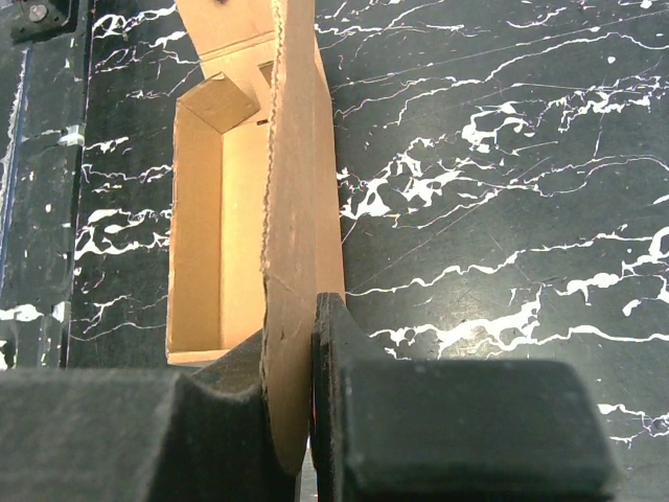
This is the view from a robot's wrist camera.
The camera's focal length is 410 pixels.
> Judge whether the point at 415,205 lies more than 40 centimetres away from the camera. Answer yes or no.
no
